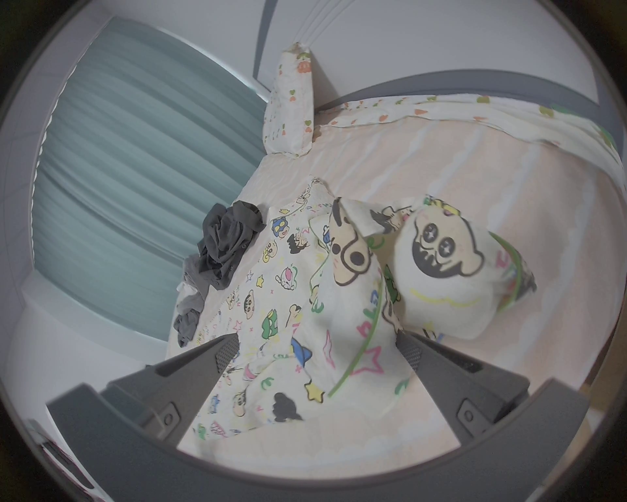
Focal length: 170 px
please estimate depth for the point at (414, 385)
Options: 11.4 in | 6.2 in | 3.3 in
3.3 in
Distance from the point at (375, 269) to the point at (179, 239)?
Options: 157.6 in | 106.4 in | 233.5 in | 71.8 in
71.8 in
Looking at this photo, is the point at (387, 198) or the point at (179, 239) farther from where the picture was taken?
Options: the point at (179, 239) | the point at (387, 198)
the point at (179, 239)
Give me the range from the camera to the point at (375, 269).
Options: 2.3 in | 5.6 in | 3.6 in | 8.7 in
3.6 in
